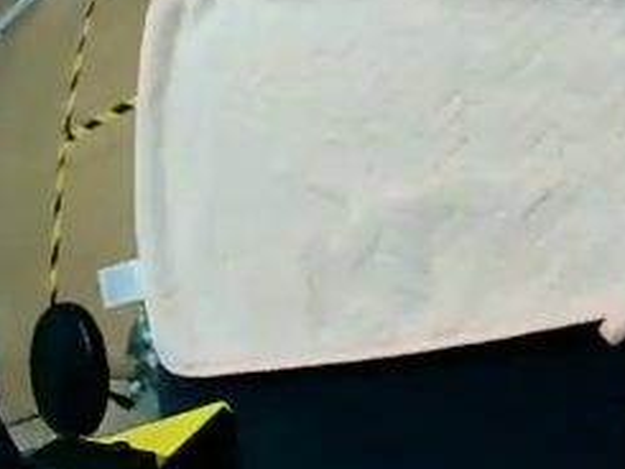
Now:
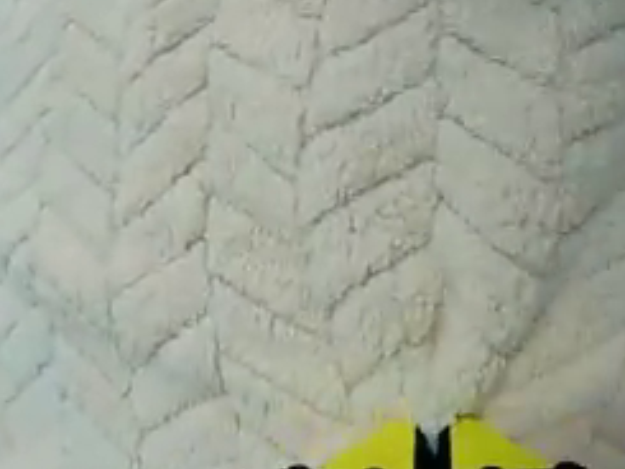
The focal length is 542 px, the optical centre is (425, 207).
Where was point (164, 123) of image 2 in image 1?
[450, 126]
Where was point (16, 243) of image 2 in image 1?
[375, 186]
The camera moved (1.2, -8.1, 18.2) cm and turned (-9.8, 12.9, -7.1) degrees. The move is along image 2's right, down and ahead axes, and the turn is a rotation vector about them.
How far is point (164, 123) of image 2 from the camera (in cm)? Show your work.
Same point in image 1: (450, 126)
Lens distortion: too large to triangulate
Depth ≈ 10.7 cm
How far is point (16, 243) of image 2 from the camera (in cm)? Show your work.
Same point in image 1: (375, 186)
Lens distortion: too large to triangulate
Depth ≈ 10.9 cm
